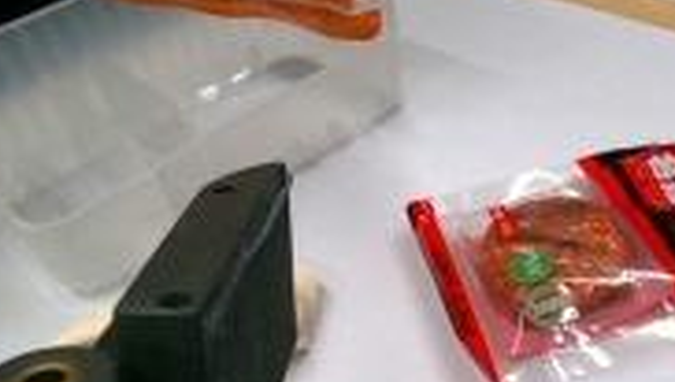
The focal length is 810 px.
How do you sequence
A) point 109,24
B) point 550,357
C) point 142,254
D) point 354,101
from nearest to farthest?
point 550,357, point 142,254, point 354,101, point 109,24

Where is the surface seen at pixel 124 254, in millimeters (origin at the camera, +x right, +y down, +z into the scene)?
(-99, 29, 394)

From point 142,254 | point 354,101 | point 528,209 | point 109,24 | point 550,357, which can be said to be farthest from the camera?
point 109,24

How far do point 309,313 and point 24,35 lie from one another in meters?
0.241

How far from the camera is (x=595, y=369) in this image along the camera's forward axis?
11.53 inches

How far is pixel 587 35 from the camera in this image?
0.495 meters

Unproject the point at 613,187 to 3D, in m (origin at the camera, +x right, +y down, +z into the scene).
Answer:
(0.123, -0.002, 0.346)

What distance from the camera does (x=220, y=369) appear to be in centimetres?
7.4

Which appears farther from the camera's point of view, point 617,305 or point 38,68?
point 38,68

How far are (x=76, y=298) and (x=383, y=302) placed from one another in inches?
6.05

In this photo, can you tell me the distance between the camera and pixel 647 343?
11.61 inches

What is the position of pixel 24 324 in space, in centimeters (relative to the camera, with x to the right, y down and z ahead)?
(-14.5, 6.2, 39.6)

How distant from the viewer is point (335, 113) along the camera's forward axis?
0.439 meters

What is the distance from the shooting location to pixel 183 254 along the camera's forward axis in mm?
83

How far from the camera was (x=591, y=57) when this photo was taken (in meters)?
0.471

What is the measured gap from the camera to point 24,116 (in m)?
0.473

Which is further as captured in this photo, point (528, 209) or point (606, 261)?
point (528, 209)

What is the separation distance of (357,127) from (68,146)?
17.2 cm

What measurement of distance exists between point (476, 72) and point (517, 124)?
0.225ft

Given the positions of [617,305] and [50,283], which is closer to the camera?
[617,305]

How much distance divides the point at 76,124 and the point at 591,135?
296 millimetres

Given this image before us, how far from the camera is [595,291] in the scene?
0.980 feet

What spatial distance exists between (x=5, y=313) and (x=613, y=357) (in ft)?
0.931
